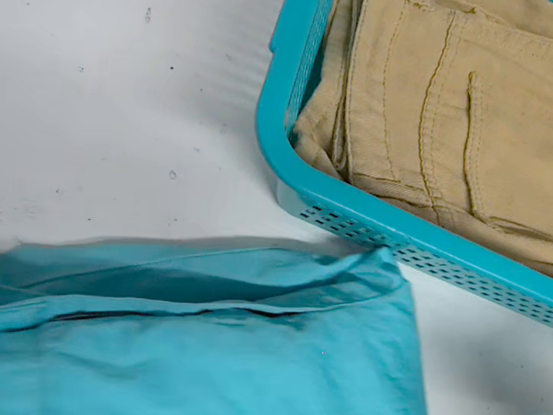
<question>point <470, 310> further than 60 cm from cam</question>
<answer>Nope</answer>
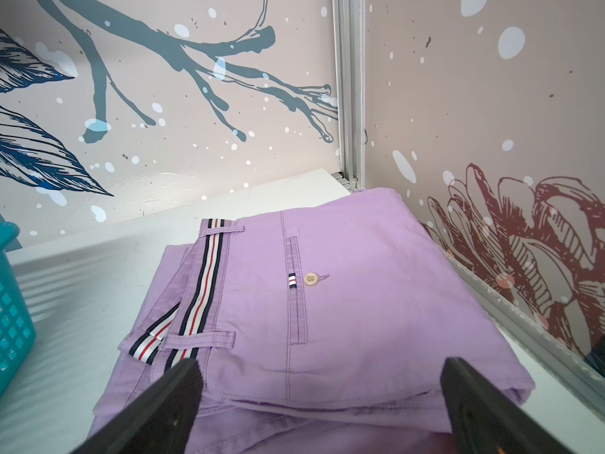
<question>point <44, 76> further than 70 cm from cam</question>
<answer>Nope</answer>
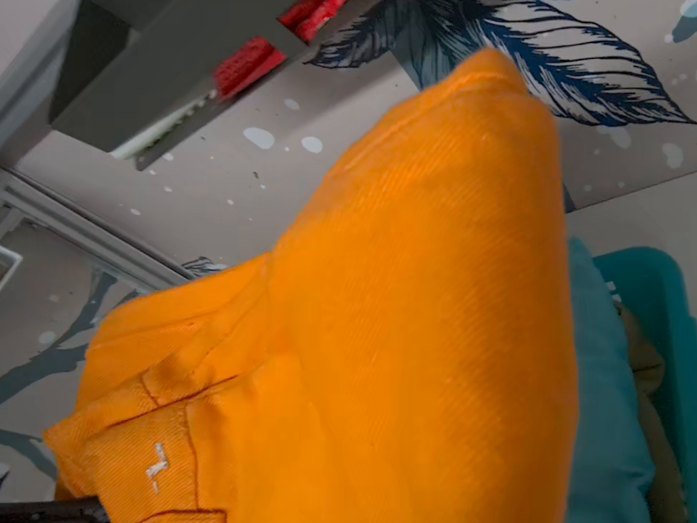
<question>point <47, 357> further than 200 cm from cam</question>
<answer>Nope</answer>
